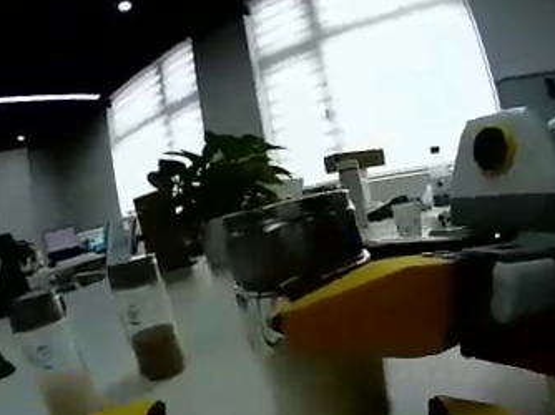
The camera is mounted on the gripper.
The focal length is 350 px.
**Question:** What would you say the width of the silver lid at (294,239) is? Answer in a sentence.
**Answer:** Measured across, the silver lid at (294,239) comes to 0.024 m.

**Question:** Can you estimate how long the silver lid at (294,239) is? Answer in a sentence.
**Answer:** The object referred to as the silver lid at (294,239) is roughly 0.041 m long.

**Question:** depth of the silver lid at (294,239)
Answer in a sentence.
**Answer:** The estimated depth of the silver lid at (294,239) from the camera is 0.102 m.

